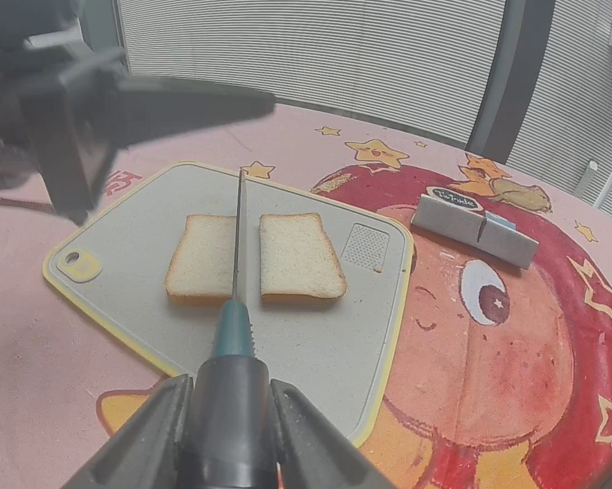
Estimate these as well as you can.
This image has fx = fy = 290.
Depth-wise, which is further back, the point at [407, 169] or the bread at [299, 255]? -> Looks like the point at [407, 169].
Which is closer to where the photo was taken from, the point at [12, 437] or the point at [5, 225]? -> The point at [12, 437] is closer.
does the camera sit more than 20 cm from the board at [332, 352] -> no
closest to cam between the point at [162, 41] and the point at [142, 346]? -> Closer: the point at [142, 346]
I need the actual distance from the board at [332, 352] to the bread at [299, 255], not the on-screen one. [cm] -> ~7.0 cm
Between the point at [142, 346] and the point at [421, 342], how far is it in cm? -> roughly 17.5 cm
